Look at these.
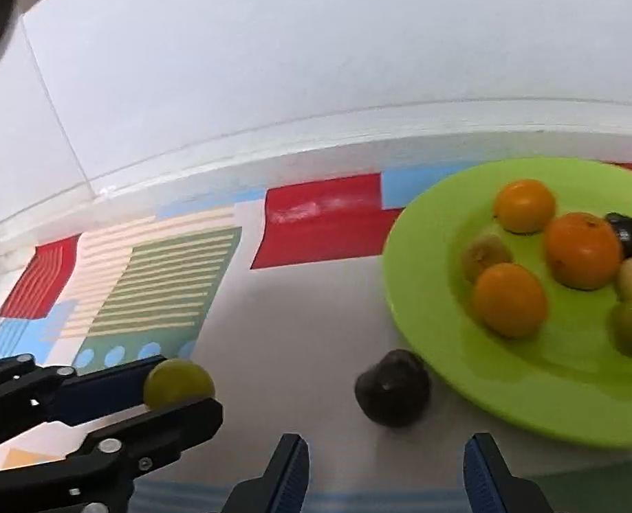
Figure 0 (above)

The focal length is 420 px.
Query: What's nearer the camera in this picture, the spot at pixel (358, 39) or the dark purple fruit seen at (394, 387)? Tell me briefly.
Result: Pretty sure it's the dark purple fruit seen at (394, 387).
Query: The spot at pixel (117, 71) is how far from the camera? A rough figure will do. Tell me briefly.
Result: Somewhere near 29 centimetres.
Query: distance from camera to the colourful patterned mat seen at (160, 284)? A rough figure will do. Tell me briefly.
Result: I'd estimate 29 centimetres.
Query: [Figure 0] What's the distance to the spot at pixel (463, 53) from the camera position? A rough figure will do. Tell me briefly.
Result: That's 25 centimetres.
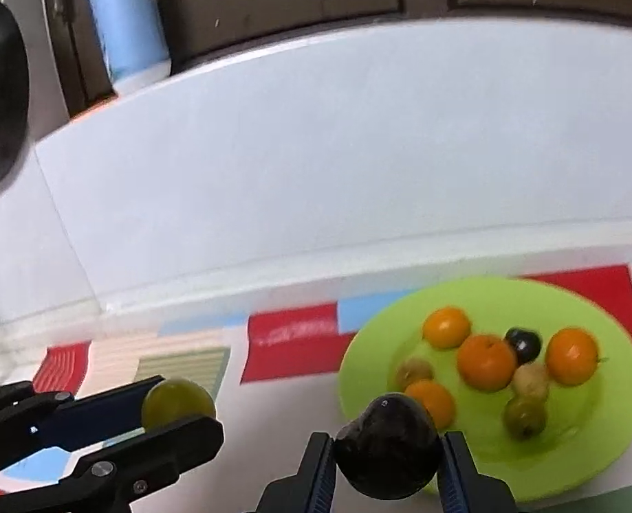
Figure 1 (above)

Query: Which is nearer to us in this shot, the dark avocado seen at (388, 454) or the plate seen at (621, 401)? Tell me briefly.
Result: The dark avocado.
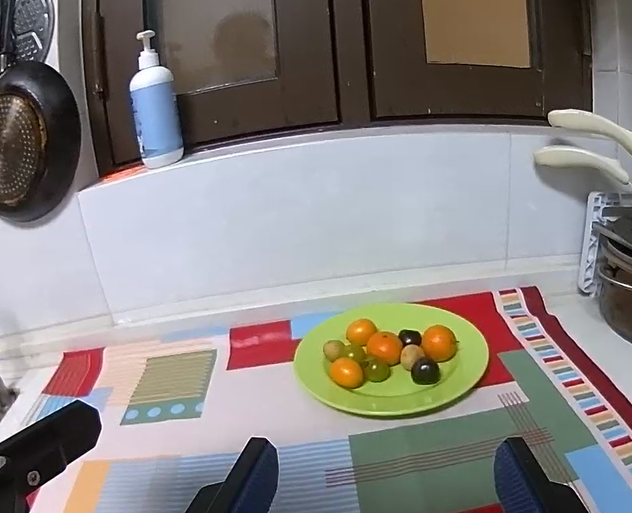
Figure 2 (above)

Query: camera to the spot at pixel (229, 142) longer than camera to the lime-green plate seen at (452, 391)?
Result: yes
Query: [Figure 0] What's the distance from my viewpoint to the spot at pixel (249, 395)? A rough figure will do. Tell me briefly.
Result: Approximately 19 centimetres.
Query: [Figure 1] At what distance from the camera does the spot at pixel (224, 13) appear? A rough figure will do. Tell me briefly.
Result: The camera is 35 centimetres from the spot at pixel (224, 13).
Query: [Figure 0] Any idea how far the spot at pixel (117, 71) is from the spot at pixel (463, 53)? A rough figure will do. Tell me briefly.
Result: 26 centimetres or so.
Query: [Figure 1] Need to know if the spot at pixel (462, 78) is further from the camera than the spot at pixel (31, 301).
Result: no
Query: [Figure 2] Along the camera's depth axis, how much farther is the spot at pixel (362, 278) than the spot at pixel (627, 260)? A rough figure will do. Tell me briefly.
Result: My estimate is 16 centimetres.
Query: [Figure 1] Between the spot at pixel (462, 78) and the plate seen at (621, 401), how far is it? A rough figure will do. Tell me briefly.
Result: roughly 26 centimetres
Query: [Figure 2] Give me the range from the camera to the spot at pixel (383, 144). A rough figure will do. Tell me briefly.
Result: About 51 centimetres from the camera.
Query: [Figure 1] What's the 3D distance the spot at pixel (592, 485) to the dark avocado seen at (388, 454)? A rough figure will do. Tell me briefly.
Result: They're about 18 centimetres apart.
